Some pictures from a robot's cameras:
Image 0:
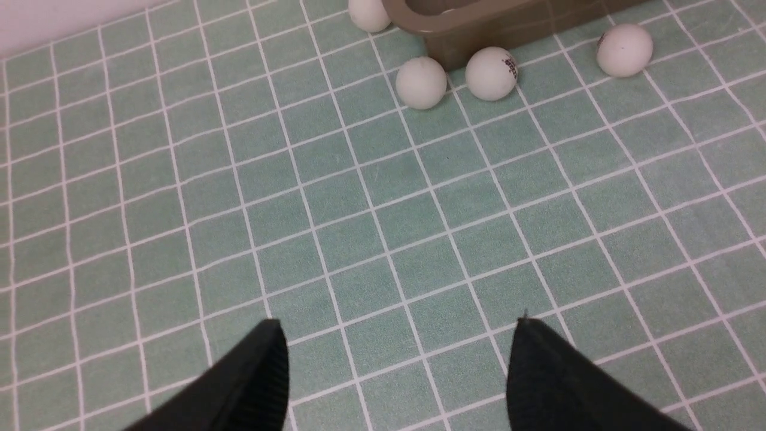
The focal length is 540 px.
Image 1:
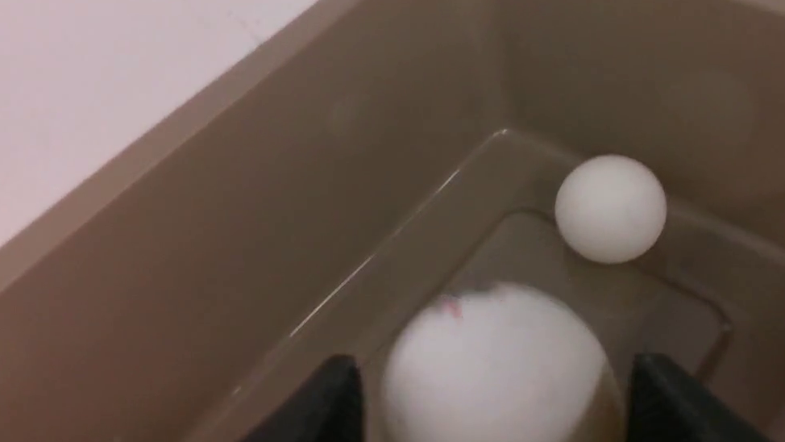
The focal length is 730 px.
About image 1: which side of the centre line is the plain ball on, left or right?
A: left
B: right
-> B
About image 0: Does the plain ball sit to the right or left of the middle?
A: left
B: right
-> B
